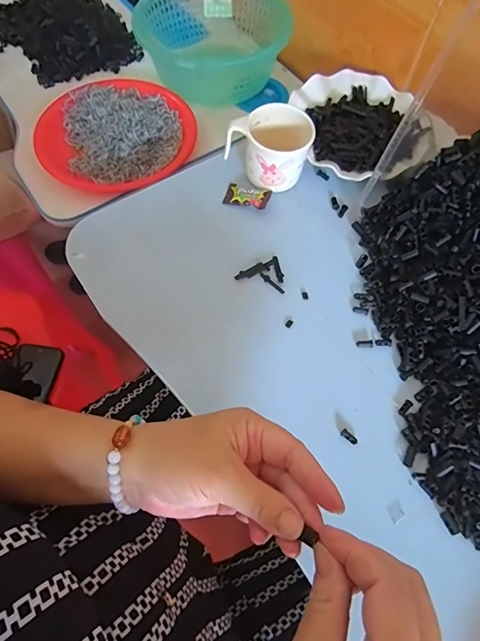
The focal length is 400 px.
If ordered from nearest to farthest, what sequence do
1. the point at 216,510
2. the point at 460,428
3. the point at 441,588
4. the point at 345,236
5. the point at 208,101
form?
the point at 216,510
the point at 441,588
the point at 460,428
the point at 345,236
the point at 208,101

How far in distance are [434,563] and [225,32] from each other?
0.832 m

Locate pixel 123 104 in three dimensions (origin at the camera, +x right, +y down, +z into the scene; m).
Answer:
(-0.177, -0.331, 0.616)

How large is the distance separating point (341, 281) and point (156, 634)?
13.93 inches

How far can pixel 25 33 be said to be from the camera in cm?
72.9

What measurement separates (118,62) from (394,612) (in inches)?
32.53

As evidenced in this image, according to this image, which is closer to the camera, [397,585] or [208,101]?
[397,585]

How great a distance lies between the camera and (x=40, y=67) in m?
0.690

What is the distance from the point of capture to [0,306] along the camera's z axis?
71.1 cm

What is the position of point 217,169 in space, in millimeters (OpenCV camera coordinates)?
(-28, -190, 507)

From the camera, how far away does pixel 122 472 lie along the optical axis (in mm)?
253

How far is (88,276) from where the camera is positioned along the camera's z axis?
44.3cm

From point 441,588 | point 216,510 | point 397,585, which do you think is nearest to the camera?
point 397,585

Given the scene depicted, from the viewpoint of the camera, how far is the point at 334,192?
50.2 centimetres

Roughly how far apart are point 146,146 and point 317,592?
57.8 centimetres

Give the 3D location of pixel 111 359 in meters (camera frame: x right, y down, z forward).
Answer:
(-0.343, 0.105, 1.079)

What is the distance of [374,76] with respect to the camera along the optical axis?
0.560 metres

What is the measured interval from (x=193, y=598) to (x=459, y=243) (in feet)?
1.408

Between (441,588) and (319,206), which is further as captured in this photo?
(319,206)

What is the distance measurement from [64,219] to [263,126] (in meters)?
0.295

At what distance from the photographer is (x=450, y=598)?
13.05 inches

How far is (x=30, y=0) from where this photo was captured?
0.744 metres

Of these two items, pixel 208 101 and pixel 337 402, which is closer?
pixel 337 402
